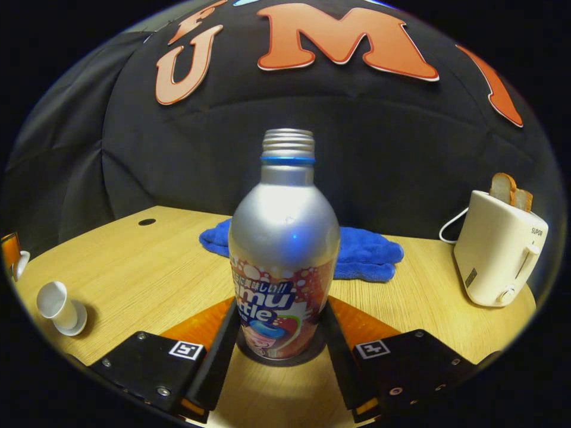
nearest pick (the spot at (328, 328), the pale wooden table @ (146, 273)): the spot at (328, 328)
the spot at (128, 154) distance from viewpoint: 0.39 m
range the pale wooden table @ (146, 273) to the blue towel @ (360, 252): 0.33 m
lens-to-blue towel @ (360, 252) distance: 0.26 m
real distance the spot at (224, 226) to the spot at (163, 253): 0.13 m
